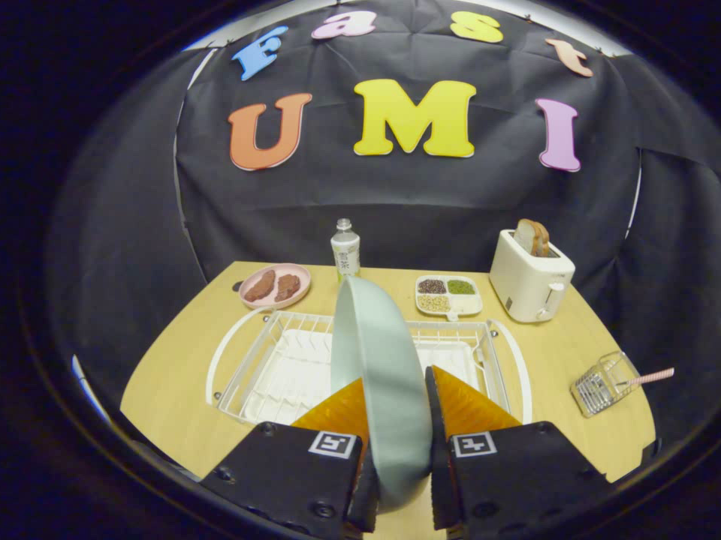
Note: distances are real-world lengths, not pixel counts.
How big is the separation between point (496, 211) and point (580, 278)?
50.8 centimetres

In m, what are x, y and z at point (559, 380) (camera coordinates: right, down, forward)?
(0.344, 0.233, 0.276)

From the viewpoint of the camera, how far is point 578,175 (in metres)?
0.482

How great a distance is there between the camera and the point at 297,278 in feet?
2.186

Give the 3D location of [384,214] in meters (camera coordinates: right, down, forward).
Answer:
(0.069, -0.192, 0.707)

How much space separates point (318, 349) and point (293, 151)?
0.642 meters

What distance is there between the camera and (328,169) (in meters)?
0.667

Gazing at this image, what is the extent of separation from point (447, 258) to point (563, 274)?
15.95 inches

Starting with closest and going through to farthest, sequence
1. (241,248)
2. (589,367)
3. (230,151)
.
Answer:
1. (589,367)
2. (230,151)
3. (241,248)

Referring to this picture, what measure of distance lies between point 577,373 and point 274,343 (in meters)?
0.604

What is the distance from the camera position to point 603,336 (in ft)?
1.074

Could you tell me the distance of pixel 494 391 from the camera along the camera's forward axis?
0.284 meters

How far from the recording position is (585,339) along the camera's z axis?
343mm

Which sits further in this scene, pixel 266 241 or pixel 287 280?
pixel 266 241

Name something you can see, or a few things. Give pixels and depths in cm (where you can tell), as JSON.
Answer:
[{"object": "spoon", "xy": [647, 378]}, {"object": "table", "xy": [170, 390]}, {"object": "plate", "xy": [382, 375]}, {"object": "basket", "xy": [602, 384]}, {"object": "dish rack", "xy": [245, 367], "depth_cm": 33.5}]

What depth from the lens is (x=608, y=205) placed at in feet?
1.586

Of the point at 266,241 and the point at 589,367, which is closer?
the point at 589,367

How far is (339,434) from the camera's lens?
0.211ft
